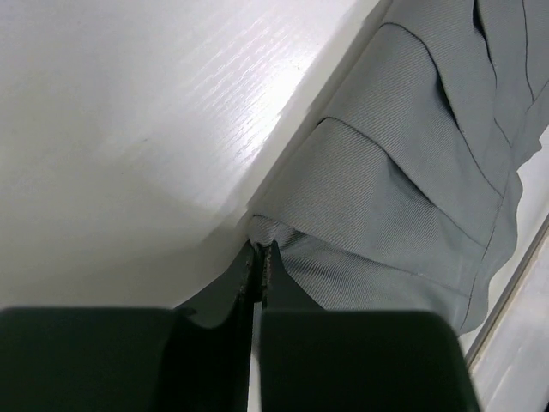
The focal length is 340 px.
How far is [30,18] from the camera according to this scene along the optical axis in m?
0.09

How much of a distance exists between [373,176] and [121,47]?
0.383 ft

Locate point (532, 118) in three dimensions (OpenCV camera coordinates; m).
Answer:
(0.200, -0.070, 0.259)

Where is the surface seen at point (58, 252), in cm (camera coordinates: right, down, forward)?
(-6.9, 1.4, 10.7)

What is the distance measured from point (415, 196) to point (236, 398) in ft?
0.51

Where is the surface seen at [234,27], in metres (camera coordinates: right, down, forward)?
(-0.015, -0.067, 0.123)

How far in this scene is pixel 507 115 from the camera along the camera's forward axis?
0.762 ft

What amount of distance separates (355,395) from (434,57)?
0.596ft

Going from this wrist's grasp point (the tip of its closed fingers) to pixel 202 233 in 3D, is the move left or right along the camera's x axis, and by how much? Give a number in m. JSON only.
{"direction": "left", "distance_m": 0.023}

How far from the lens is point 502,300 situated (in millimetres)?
378

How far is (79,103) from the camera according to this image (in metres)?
0.10

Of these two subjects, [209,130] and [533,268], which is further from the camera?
[533,268]

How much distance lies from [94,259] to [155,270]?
0.073ft

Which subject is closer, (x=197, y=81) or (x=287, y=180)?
(x=197, y=81)

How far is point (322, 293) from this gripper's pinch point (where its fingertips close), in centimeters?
4.1

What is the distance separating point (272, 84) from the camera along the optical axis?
5.44 inches

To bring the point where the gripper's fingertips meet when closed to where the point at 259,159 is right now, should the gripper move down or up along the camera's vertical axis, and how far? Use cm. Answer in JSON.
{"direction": "up", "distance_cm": 3.8}

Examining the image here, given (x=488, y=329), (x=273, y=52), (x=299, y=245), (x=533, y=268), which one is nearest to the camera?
(x=273, y=52)

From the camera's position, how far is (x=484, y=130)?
21.2 cm

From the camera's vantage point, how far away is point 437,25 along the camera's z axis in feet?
0.55

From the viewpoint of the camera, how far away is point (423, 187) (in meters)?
0.19

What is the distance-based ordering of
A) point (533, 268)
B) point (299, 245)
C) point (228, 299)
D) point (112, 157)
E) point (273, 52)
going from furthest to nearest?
point (533, 268) → point (299, 245) → point (273, 52) → point (112, 157) → point (228, 299)

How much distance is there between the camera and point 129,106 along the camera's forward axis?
10.9cm

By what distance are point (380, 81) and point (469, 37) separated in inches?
2.76

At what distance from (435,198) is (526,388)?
0.57 m

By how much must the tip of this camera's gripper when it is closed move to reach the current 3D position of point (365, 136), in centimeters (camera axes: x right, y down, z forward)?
(4.9, -5.0, 0.7)

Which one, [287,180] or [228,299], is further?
[287,180]
